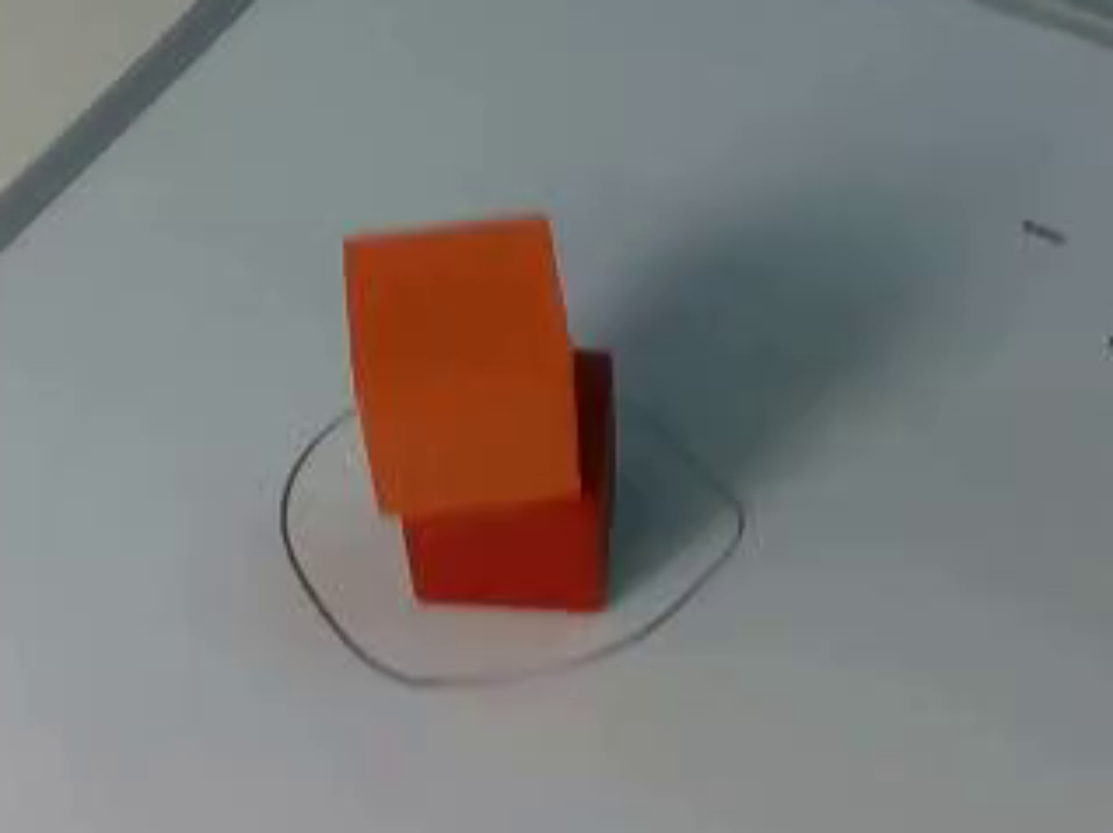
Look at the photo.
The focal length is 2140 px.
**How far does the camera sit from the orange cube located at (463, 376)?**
Roughly 47.9 cm from the viewpoint.

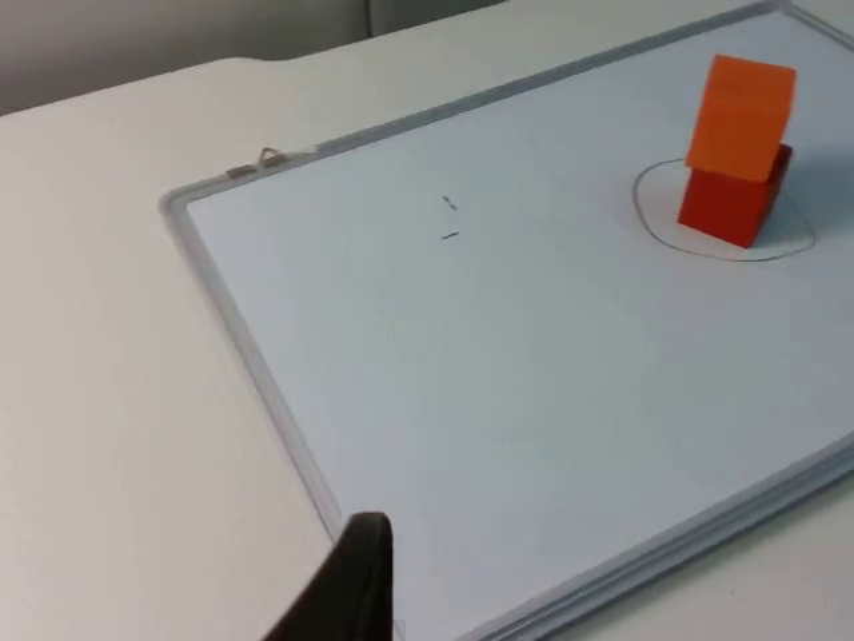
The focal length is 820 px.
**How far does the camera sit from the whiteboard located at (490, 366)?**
Roughly 48.6 cm from the viewpoint.

